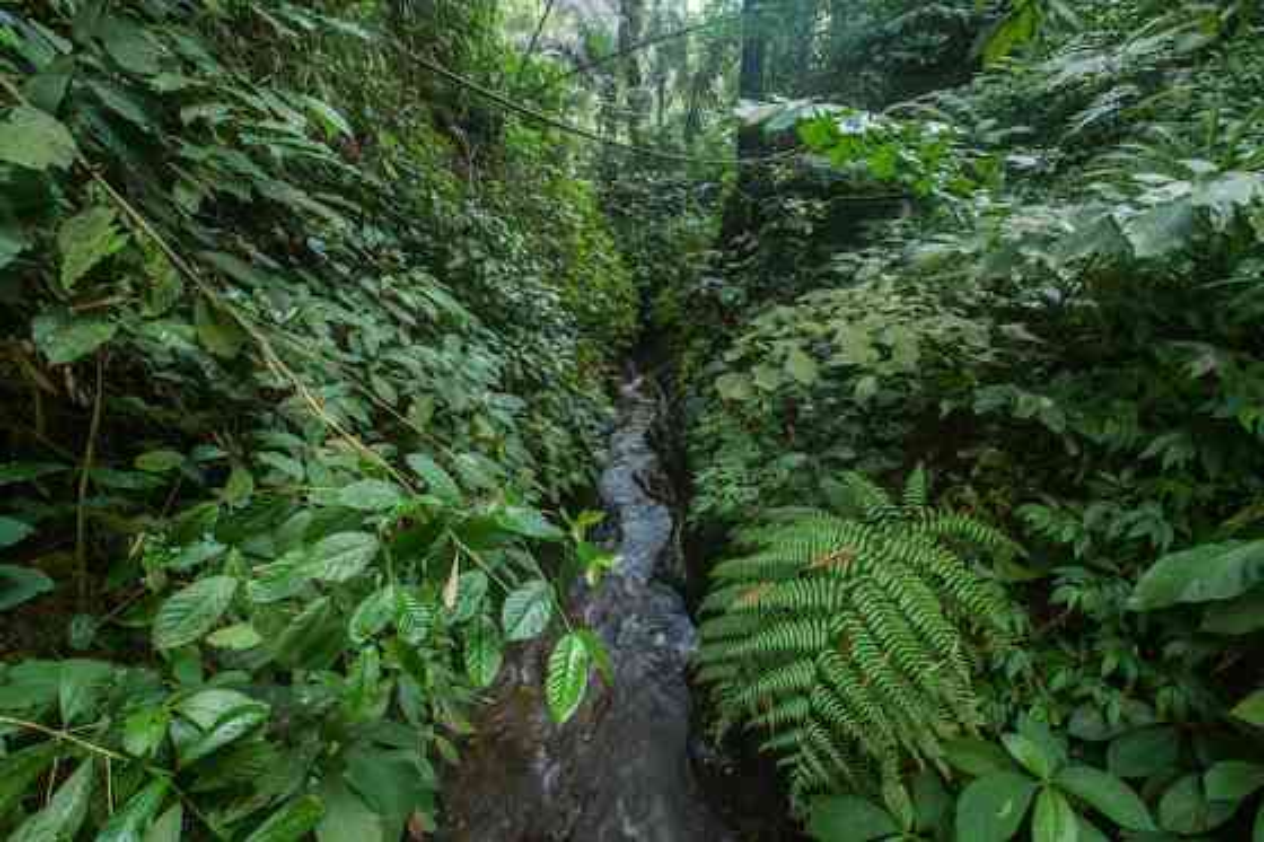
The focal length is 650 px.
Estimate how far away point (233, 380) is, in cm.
117.3
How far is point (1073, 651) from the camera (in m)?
1.12
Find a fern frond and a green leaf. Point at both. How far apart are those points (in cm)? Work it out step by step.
Fern frond: pixel (854, 633), depth ≈ 121.7 cm
Green leaf: pixel (1107, 795), depth ≈ 95.5 cm
Offset in the image plane ≈ 32.3 cm
Depth offset = 121.7 - 95.5 = 26.2 cm
Straight-line distance = √(offset in the image plane² + depth offset²) = √(32.3² + 26.2²) = 41.6 cm
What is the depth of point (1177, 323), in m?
1.28
